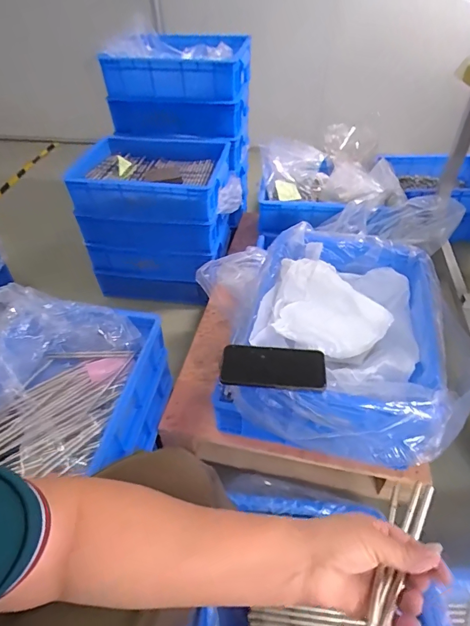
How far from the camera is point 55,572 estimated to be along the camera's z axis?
0.315 meters

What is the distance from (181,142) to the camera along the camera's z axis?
1.138 m

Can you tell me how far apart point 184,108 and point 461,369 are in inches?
38.28

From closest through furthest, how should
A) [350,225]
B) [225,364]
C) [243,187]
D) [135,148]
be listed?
[225,364]
[350,225]
[135,148]
[243,187]

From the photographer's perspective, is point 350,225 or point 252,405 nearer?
point 252,405

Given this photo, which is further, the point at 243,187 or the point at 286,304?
the point at 243,187

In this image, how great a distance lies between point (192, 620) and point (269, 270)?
602mm

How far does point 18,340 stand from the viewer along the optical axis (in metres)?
0.741

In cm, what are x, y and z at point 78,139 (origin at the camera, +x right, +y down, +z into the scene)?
(-86.3, -96.1, 217.3)

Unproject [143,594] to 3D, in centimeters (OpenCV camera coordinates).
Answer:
(-7.5, 23.0, 32.1)

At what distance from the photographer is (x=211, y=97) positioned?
1109 millimetres

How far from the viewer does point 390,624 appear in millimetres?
337

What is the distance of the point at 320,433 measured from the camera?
0.631m

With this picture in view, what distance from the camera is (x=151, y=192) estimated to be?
1020 mm

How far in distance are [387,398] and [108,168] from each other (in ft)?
3.165

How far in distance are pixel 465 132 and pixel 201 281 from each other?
0.926m

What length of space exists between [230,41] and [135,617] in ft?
4.477

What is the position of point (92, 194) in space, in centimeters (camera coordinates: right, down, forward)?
(-38.8, -32.2, 106.6)

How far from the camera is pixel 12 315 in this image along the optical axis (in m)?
0.795

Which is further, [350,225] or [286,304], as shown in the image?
[350,225]

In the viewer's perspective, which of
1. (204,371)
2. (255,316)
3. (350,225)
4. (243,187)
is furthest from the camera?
(243,187)

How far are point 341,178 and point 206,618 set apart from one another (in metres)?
1.038

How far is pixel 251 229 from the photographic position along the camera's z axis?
1369mm
